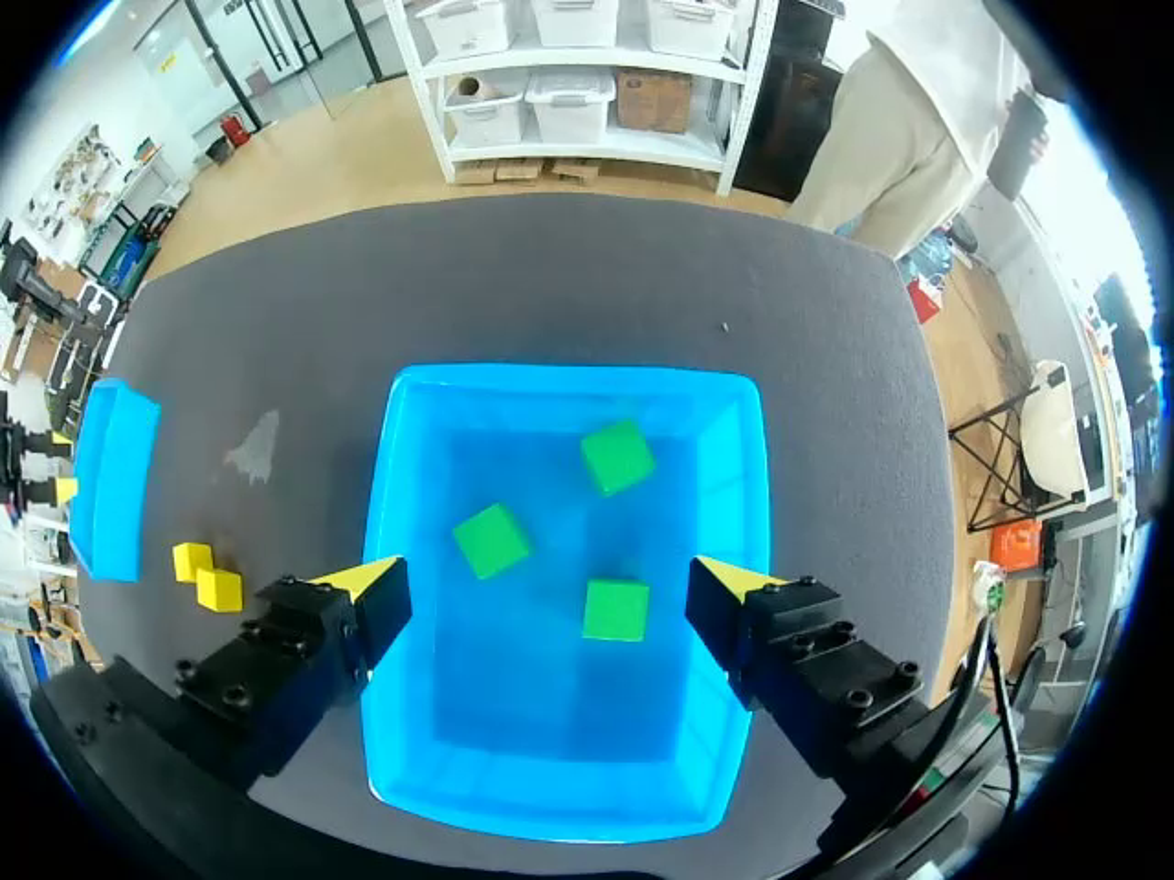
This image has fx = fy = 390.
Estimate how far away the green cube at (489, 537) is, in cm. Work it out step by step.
Actual size: about 3.1 cm
Edge pixels: (476, 516), (508, 568)
Apparent size = sqrt((508 - 476)^2 + (568 - 516)^2) = 61 px
Distance from the camera = focal length * actual size / apparent size = 390 * 3.1 / 61 = 19.8 cm
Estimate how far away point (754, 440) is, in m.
0.15
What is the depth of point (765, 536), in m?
0.14
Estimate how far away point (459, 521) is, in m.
0.22
